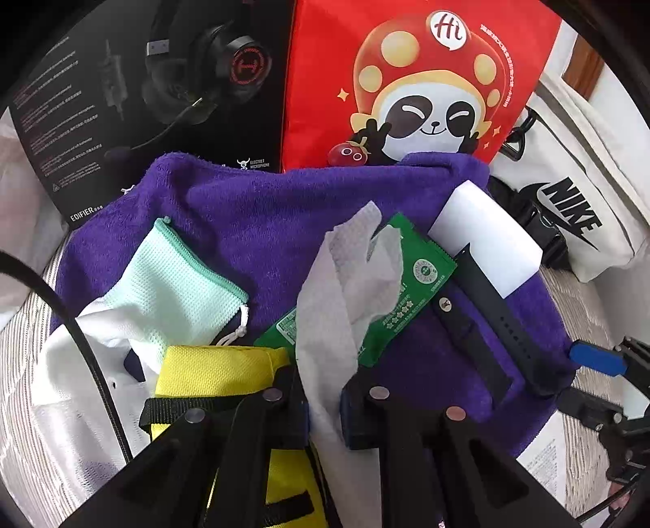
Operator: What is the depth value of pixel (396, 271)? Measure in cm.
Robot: 11.9
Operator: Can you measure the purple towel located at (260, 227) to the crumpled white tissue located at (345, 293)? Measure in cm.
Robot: 8.5
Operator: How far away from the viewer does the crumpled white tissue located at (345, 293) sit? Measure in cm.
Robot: 9.8
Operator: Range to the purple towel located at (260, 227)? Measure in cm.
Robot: 15.5
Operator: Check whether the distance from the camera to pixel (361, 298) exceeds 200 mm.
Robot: No
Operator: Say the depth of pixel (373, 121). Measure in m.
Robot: 0.150
